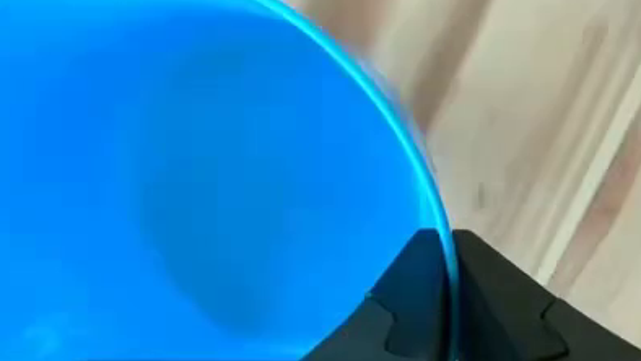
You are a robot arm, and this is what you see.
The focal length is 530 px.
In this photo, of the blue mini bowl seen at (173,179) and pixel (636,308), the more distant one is pixel (636,308).
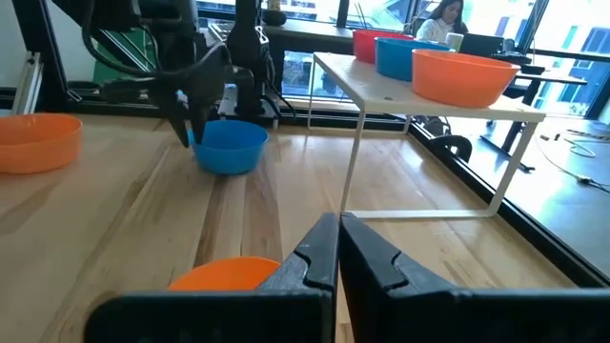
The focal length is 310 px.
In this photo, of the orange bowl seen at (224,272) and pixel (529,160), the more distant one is pixel (529,160).
